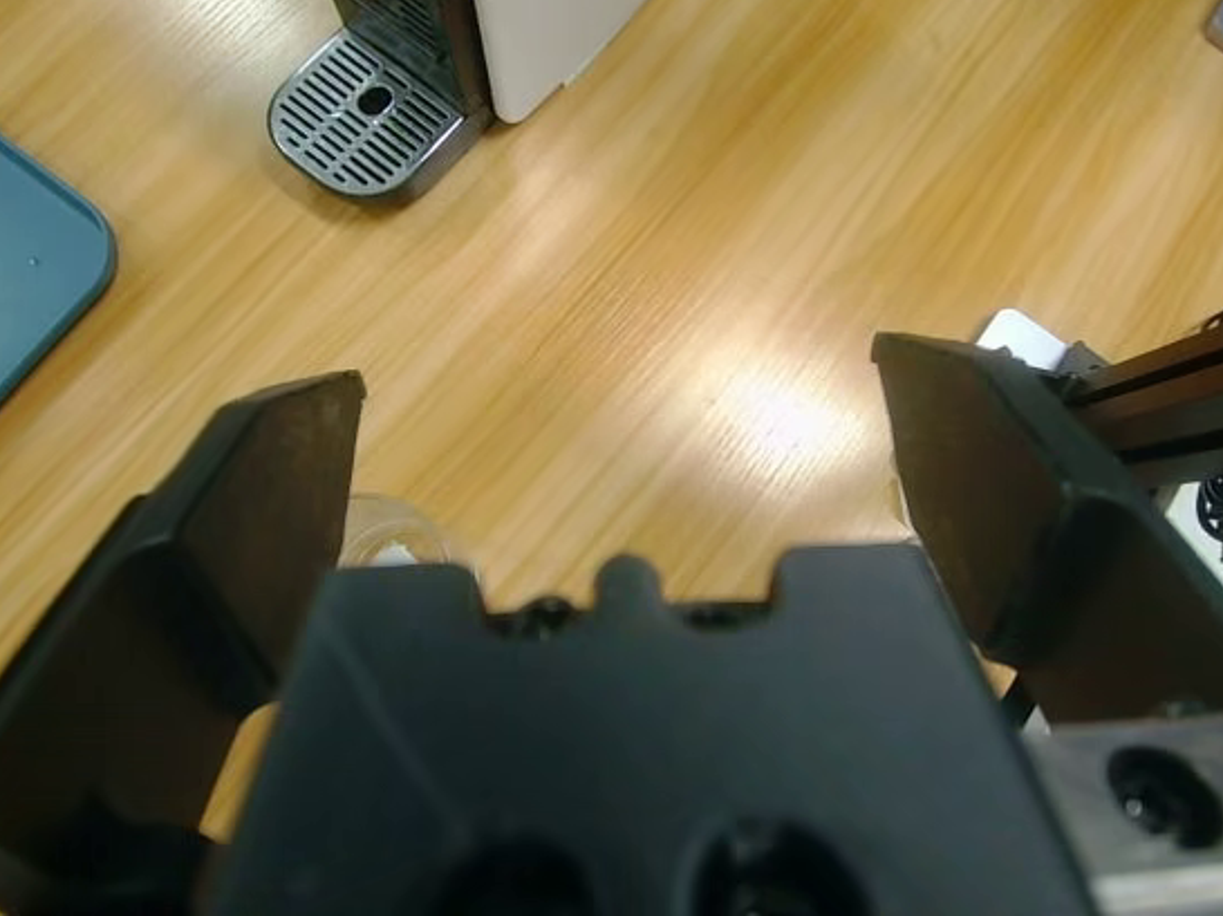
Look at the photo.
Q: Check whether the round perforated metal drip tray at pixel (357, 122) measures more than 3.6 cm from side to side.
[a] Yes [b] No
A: [a] Yes
